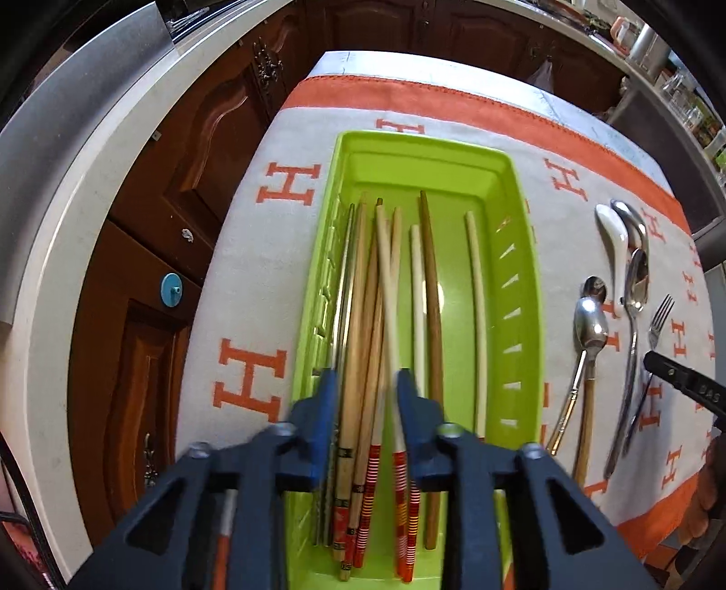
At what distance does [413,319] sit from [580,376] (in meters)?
0.135

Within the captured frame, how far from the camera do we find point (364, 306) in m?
0.165

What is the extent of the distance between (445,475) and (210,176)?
38.7cm

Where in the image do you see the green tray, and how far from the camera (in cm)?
[522, 254], 13.8 cm

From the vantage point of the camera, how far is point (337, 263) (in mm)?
165

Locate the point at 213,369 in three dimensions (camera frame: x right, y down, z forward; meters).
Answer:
(-0.096, 0.040, 0.160)

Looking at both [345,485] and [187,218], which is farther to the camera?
[187,218]

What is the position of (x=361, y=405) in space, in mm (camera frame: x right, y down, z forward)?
(0, 54, 148)

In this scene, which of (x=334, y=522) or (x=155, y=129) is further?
(x=155, y=129)

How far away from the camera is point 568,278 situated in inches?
6.86

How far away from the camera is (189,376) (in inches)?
6.25

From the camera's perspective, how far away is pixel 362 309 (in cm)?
16.3

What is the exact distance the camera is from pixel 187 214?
265 mm

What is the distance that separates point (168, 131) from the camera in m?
0.190

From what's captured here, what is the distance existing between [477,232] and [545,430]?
0.147 metres

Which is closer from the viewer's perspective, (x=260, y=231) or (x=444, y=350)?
(x=444, y=350)

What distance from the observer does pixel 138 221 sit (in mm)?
185

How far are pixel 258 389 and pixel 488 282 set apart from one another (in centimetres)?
16.1
